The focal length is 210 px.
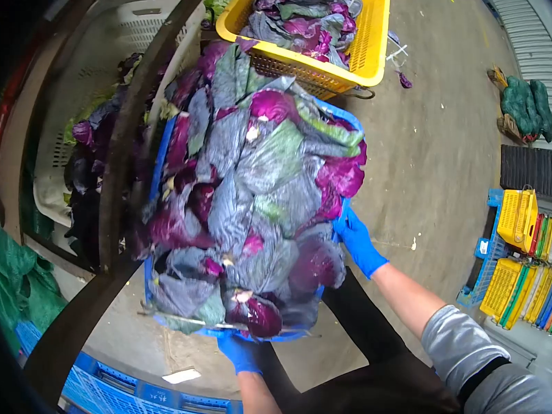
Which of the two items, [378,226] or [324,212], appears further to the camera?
[378,226]

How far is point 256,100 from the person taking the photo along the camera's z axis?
366 mm

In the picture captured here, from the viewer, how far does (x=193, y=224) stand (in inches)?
13.44

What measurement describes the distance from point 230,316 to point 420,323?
0.389 m

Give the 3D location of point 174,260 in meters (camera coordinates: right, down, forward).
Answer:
(-0.179, 0.090, 0.333)

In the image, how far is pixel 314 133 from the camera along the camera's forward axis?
15.65 inches

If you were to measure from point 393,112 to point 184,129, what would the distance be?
88.9 cm

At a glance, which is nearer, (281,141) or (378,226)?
(281,141)

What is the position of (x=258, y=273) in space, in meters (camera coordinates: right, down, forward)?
(-0.033, 0.122, 0.377)

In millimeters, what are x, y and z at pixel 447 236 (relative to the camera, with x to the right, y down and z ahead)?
(1154, 204, 1092)

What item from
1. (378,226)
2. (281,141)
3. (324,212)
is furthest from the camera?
(378,226)

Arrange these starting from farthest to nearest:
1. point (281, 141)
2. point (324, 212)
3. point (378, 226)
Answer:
point (378, 226) → point (324, 212) → point (281, 141)

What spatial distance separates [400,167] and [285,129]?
74.9cm

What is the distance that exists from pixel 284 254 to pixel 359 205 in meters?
0.566

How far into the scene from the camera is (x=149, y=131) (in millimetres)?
352

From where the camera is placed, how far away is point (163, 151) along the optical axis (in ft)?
1.226

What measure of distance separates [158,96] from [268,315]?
524 mm

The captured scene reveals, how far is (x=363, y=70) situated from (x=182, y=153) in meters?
0.538

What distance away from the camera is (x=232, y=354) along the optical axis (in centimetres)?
41.2

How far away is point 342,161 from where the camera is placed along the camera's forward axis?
47.5 centimetres

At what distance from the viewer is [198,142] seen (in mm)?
337

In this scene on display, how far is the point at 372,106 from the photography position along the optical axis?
30.27 inches
